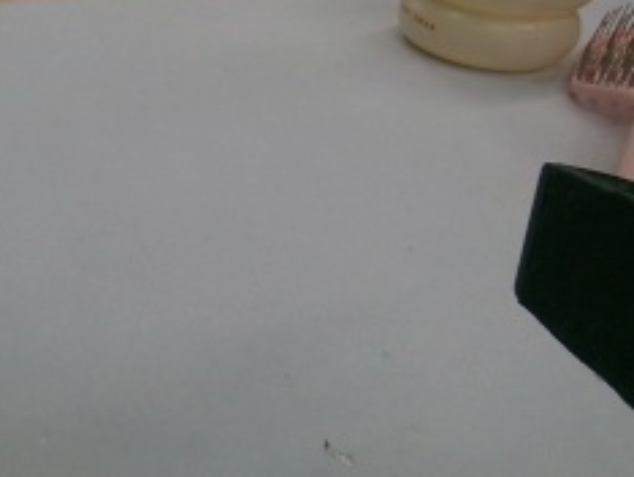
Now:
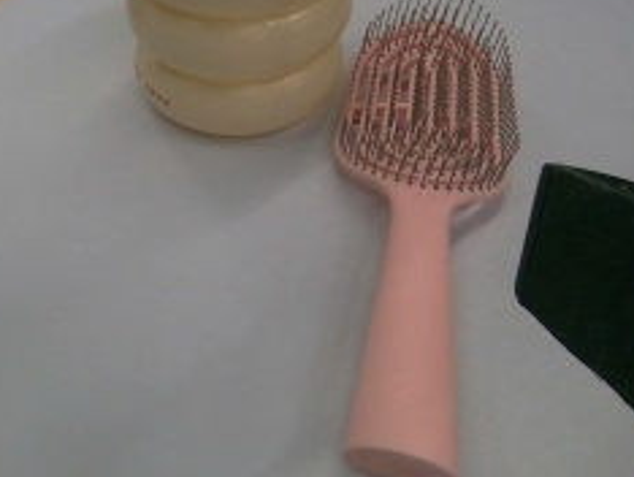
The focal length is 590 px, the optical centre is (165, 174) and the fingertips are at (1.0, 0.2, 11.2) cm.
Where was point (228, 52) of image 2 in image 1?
out of view
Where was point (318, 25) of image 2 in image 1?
out of view
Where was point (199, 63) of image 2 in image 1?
out of view
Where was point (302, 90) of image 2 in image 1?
[546, 40]
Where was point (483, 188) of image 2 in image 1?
out of view
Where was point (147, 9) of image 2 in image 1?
out of view
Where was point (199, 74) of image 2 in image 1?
[467, 3]
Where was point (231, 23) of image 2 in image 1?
out of view
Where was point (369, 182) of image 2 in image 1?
[612, 96]
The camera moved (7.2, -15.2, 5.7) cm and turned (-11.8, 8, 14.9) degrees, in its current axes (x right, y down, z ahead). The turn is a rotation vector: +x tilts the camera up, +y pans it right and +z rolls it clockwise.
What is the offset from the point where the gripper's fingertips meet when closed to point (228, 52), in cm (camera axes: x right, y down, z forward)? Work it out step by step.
Match in image 1: out of view, so can't triangulate
Estimated depth ~ 24.5 cm
Right of the camera = (x - centre x) * depth / focal length = (228 - 165) * 24.5 / 590 = 2.6 cm
Down from the camera = (y - centre y) * depth / focal length = (52 - 174) * 24.5 / 590 = -5.1 cm
Offset = (right, down, depth) - fingertips = (2.6, -5.1, 24.5) - (1.0, 0.2, 11.2) = (1.6, -5.3, 13.3) cm
Would the fingertips close on that exact spot? no
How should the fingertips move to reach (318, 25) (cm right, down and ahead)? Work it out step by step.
Match in image 1: out of view, so can't triangulate
Estimated depth ~ 24.6 cm
Right of the camera = (x - centre x) * depth / focal length = (318 - 165) * 24.6 / 590 = 6.4 cm
Down from the camera = (y - centre y) * depth / focal length = (25 - 174) * 24.6 / 590 = -6.2 cm
Offset = (right, down, depth) - fingertips = (6.4, -6.2, 24.6) - (1.0, 0.2, 11.2) = (5.4, -6.4, 13.4) cm
Would the fingertips close on that exact spot? no
